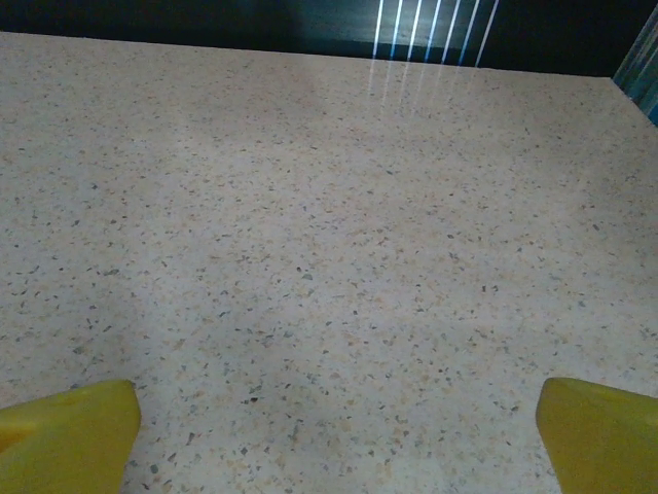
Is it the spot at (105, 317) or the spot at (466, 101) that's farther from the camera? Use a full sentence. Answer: Out of the spot at (105, 317) and the spot at (466, 101), the one further from the camera is the spot at (466, 101).
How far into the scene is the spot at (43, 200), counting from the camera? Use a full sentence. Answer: From where the picture was taken, the spot at (43, 200) is about 23.9 cm away.
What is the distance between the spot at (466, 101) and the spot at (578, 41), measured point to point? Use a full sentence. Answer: A string stretched from the spot at (466, 101) to the spot at (578, 41) would measure 16.6 cm.
